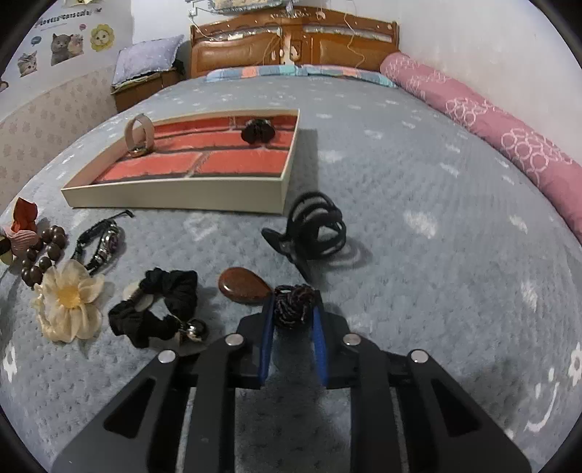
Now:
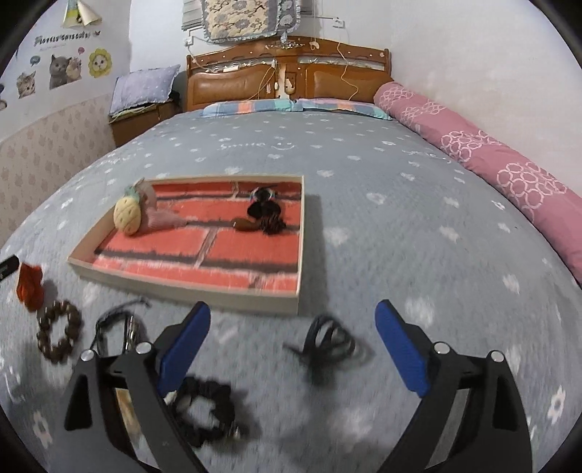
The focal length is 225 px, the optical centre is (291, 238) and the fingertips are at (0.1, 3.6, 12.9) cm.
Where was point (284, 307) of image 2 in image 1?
[269, 203]
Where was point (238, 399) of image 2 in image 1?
[205, 299]
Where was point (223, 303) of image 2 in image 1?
[207, 204]
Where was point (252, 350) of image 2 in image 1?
[229, 246]
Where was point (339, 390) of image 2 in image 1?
[328, 291]
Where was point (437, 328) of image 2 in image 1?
[440, 240]
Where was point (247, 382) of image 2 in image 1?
[218, 279]
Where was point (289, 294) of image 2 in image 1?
[274, 179]
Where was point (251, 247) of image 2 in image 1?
[242, 162]
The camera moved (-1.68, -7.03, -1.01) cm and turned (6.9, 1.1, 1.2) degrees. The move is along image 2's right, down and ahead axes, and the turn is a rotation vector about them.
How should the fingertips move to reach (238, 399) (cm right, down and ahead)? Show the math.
In image 1: (205, 299)
Lens distortion: too large to triangulate
Depth by eye ≈ 13.9 cm
Right of the camera ≈ -4.1 cm
Down from the camera ≈ 12.6 cm
From the fingertips = (right, down, depth) − fingertips = (-4.1, 12.6, 13.9) − (0.1, 3.6, 12.9) = (-4.2, 9.0, 1.0) cm
Would closing now pinch that exact spot? no
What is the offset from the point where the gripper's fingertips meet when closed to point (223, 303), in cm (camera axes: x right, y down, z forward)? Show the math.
In image 1: (207, 204)
Lens distortion: too large to triangulate
Depth by eye ≈ 19.6 cm
Right of the camera ≈ -6.3 cm
Down from the camera ≈ 6.1 cm
From the fingertips = (right, down, depth) − fingertips = (-6.3, 6.1, 19.6) − (0.1, 3.6, 12.9) = (-6.4, 2.5, 6.7) cm
Would closing now pinch that exact spot? no
